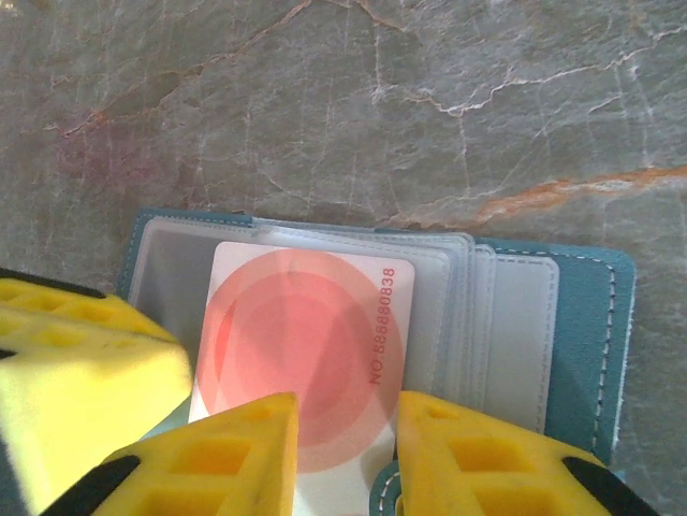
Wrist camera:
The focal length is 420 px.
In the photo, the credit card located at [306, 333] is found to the left of the gripper.
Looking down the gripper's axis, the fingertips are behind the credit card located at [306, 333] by 2 cm.
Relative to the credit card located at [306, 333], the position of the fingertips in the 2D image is lower.
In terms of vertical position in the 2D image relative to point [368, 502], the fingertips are further up.
